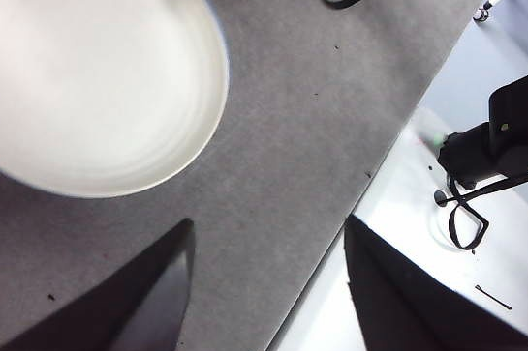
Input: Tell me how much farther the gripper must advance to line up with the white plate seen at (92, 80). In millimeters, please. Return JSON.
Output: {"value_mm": 210}
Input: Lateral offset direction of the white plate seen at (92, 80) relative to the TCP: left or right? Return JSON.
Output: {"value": "left"}
